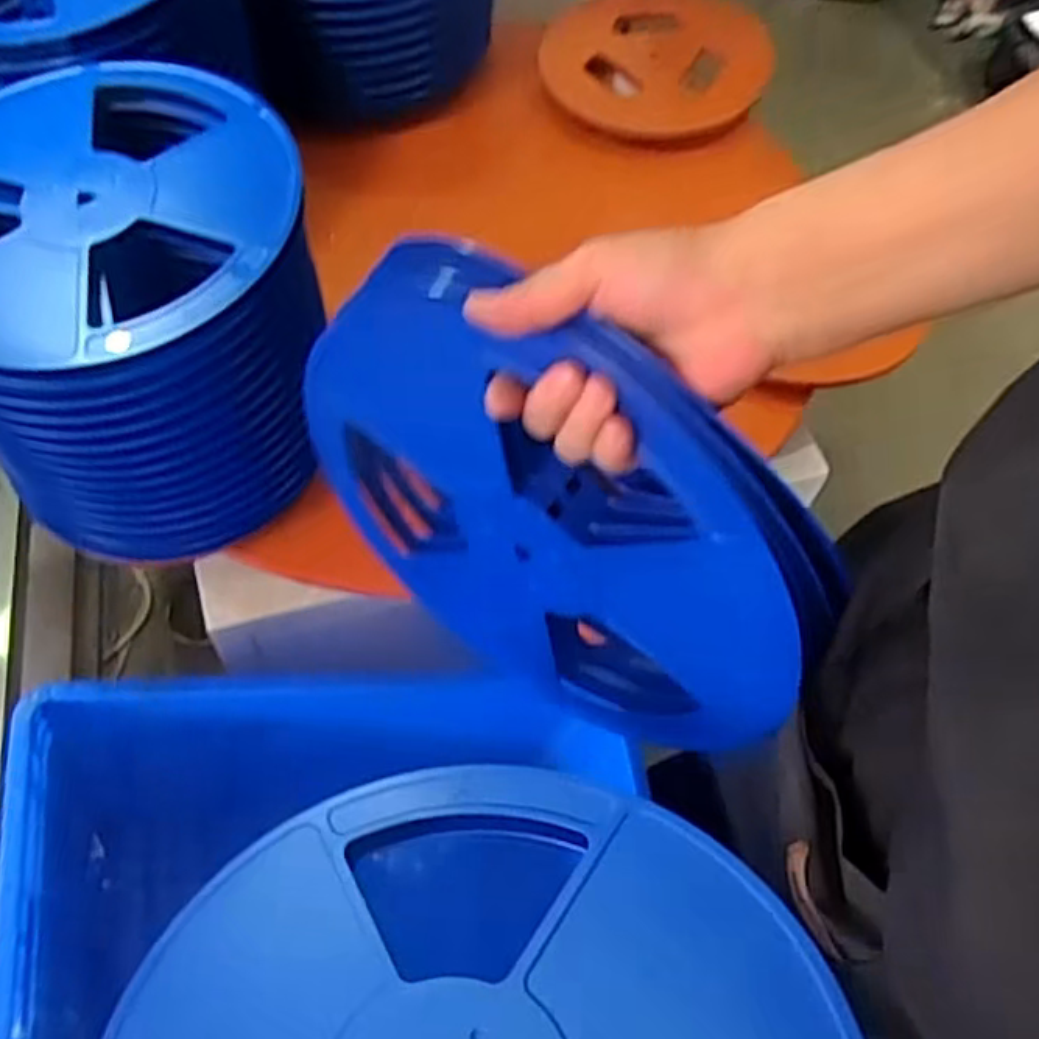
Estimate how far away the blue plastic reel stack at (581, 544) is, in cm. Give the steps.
Opposite edges: (328, 325), (796, 705)
True span: about 35.1 cm
Apparent span = sqrt((796 - 328)^2 + (705 - 325)^2) = 603 px
Focal length: about 930 px
Depth = focal length * true span / apparent span = 930 * 35.1 / 603 = 54.1 cm
